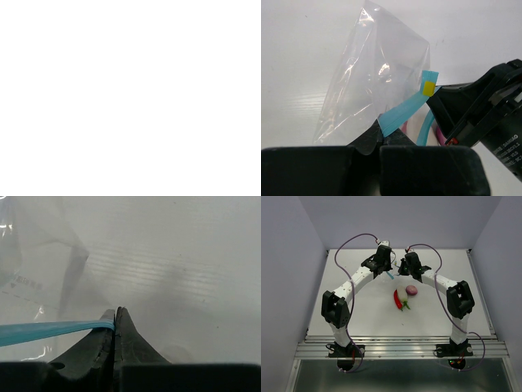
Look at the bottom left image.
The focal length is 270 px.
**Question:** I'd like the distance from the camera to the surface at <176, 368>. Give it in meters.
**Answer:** Around 0.035 meters.

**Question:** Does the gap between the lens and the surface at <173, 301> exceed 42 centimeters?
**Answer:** Nope.

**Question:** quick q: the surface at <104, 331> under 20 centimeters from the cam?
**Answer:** Yep.

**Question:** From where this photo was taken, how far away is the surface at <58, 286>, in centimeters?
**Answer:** The surface at <58, 286> sits about 28.8 centimeters away.

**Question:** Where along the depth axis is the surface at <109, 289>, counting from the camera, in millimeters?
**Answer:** Depth: 274 millimeters.

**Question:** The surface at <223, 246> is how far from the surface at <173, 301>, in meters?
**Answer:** They're about 0.066 meters apart.

